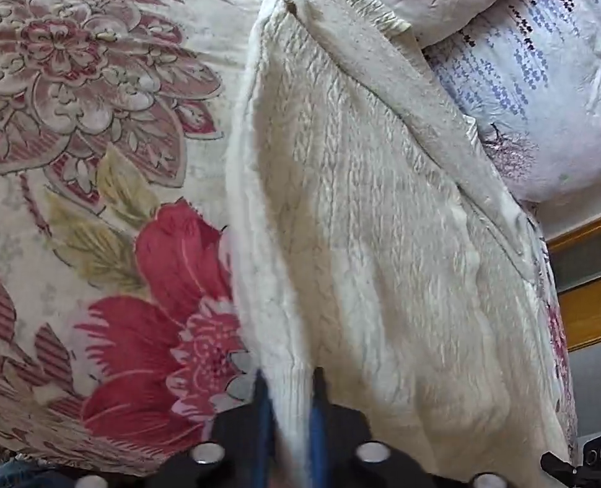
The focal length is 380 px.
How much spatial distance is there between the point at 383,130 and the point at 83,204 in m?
0.225

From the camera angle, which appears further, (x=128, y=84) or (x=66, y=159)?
(x=128, y=84)

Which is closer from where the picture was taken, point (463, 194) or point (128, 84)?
point (128, 84)

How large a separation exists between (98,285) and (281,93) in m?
0.138

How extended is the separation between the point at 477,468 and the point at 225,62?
0.285 m

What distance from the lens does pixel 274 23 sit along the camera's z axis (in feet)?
0.698

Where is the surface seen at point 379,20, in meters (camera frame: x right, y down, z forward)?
(0.091, -0.262, 0.381)

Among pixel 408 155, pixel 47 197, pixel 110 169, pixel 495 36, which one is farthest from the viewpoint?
pixel 495 36

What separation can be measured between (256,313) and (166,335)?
2.9cm

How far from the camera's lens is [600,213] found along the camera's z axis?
778 millimetres

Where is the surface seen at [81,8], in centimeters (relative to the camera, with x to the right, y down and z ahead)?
(-9.9, -11.3, 13.0)

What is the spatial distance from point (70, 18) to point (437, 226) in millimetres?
260

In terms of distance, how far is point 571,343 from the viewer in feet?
4.946

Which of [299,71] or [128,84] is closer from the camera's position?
[128,84]

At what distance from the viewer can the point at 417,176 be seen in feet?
0.946

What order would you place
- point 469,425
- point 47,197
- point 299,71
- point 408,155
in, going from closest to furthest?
point 47,197 < point 469,425 < point 299,71 < point 408,155

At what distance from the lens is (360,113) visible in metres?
0.254

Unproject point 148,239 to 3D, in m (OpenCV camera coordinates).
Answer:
(-0.050, -0.002, 0.118)

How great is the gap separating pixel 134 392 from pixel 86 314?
2.6 centimetres

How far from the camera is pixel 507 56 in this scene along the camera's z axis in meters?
0.433

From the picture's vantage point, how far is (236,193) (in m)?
0.137

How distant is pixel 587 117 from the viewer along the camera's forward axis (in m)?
0.457

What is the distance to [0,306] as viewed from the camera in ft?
0.250
